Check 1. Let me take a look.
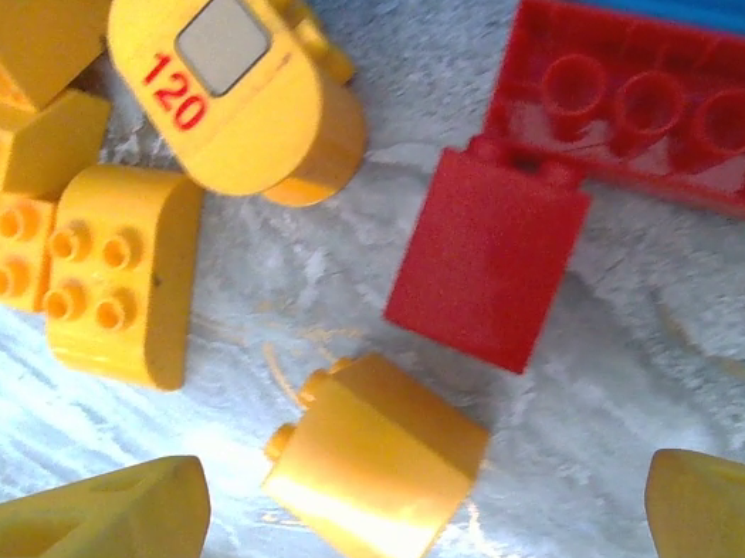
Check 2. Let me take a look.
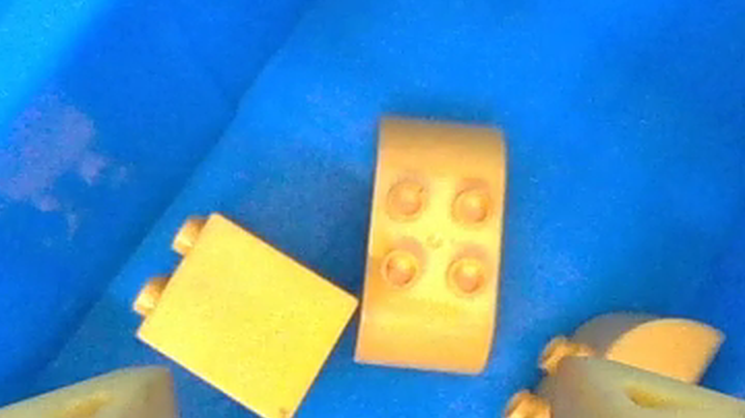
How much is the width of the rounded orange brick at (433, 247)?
around 3.2 cm

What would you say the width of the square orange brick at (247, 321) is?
around 3.8 cm

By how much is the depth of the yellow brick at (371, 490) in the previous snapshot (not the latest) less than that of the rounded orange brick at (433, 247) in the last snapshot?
7.5 cm

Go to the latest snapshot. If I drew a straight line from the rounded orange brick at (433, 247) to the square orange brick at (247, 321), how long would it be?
around 4.7 cm

